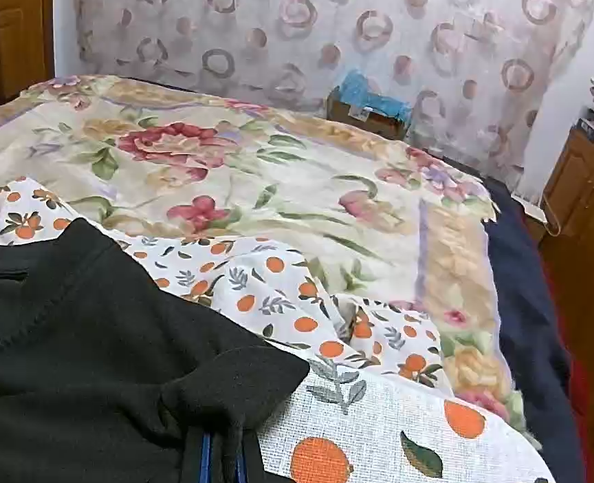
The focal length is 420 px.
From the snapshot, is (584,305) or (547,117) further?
(547,117)

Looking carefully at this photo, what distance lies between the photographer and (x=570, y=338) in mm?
1320

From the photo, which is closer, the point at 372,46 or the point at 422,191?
the point at 422,191

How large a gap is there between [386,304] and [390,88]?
54.62 inches

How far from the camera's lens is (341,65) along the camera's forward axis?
1756 millimetres

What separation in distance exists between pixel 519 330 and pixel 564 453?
23.3 cm

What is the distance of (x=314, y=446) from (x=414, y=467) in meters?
0.04

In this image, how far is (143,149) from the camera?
91.8 centimetres

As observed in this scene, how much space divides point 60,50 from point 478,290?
84.83 inches

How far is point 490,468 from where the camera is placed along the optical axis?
6.23 inches

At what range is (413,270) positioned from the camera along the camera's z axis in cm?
73.0

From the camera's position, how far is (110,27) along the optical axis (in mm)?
1785

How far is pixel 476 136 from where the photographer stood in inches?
69.33

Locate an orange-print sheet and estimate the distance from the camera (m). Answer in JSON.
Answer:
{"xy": [417, 471], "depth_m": 0.149}

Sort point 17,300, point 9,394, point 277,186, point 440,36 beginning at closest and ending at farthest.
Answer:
point 9,394 → point 17,300 → point 277,186 → point 440,36

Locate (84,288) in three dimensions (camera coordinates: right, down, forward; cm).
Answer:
(-8.8, 1.7, 16.8)

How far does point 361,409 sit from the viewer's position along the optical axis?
0.16 meters

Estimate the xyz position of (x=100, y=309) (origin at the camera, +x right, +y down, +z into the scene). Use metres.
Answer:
(-0.080, 0.026, 0.164)
